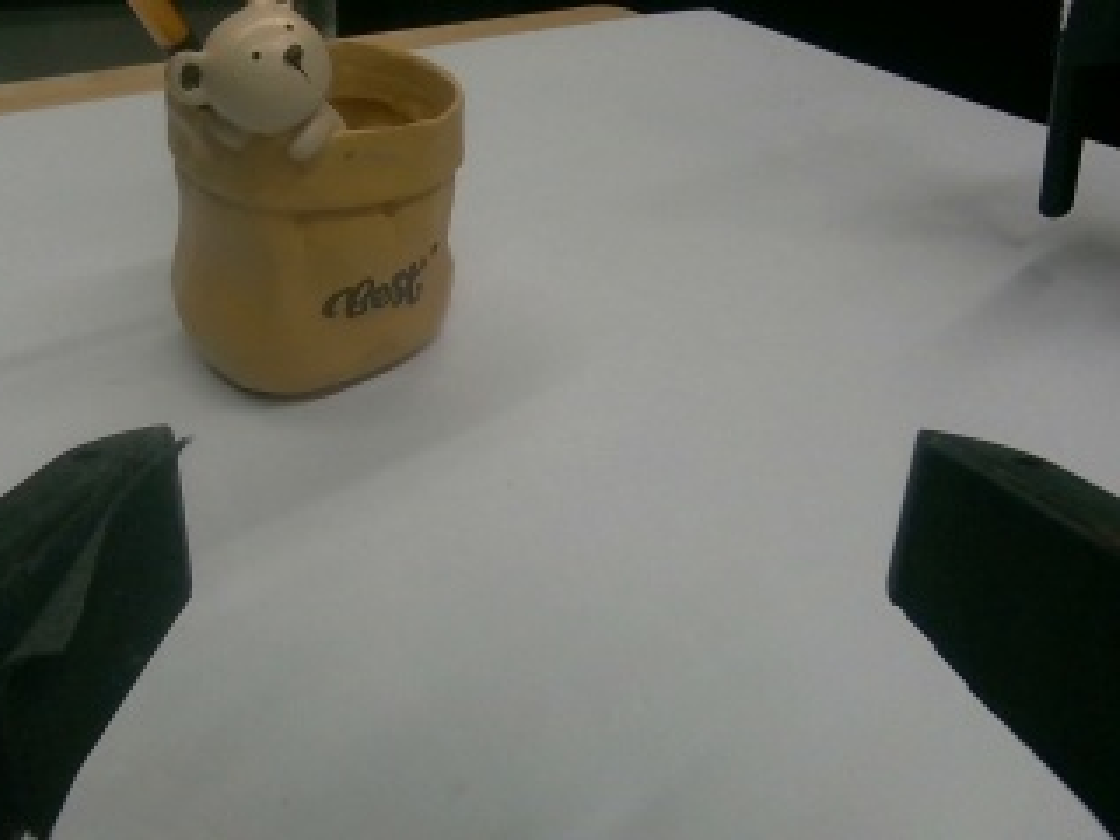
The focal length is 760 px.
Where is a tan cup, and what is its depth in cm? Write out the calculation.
Pixel: (313, 267)
Edges: (180, 218), (449, 218)
Apparent span = 449 - 180 = 269 px
Physical span ≈ 7.3 cm
Depth = focal length × physical span / apparent span = 760 × 7.3 / 269 = 20.6 cm
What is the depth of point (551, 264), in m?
0.293
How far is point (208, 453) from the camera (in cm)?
20.3
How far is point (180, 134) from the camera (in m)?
0.182
